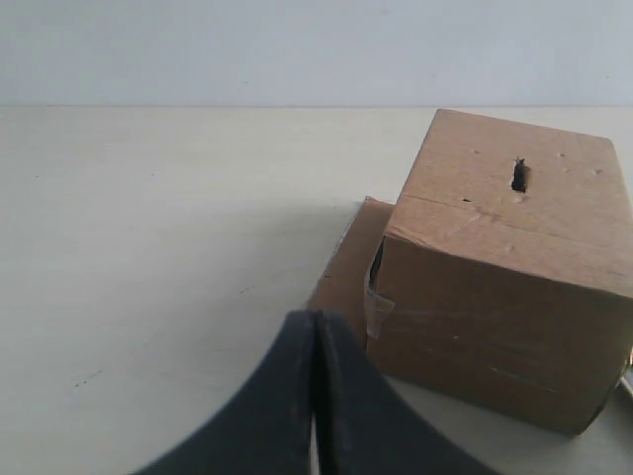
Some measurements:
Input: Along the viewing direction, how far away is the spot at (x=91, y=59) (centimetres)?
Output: about 61 cm
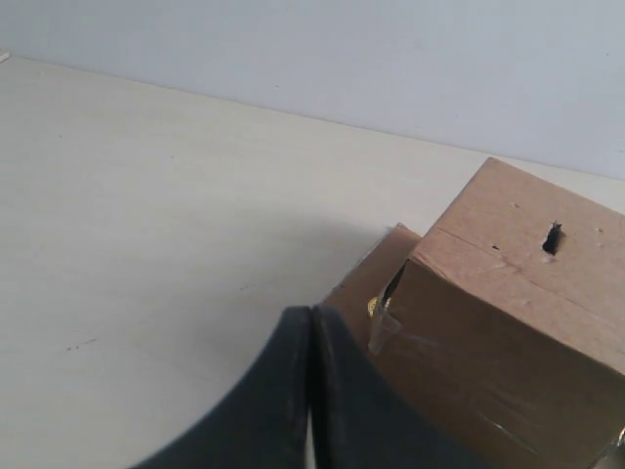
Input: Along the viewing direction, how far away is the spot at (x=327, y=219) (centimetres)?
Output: about 48 cm
